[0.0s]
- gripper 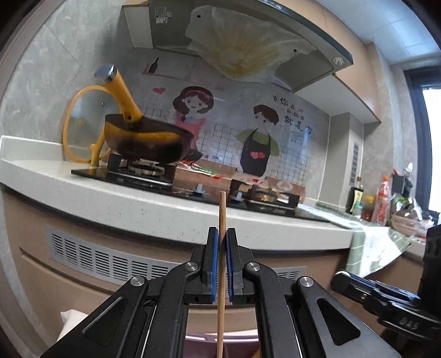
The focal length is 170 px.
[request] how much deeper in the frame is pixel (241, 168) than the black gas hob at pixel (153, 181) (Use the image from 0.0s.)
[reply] around 43.6cm
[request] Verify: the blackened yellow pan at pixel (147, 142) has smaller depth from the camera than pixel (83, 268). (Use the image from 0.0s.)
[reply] no
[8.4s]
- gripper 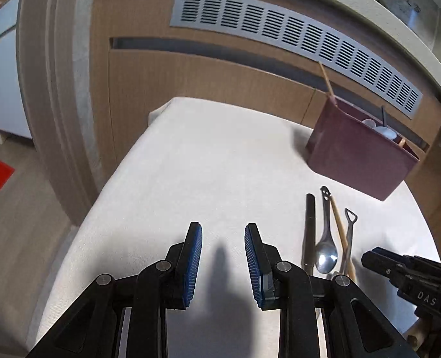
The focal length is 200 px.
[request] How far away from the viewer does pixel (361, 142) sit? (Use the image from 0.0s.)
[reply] around 88.3cm
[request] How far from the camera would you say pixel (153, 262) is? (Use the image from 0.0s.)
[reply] around 25.9cm
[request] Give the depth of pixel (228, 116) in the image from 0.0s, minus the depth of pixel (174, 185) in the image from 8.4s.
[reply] 64.3cm
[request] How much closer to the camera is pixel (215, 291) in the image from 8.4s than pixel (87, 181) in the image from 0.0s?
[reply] 8.9cm
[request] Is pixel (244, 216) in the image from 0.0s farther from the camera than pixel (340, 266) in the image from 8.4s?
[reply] yes
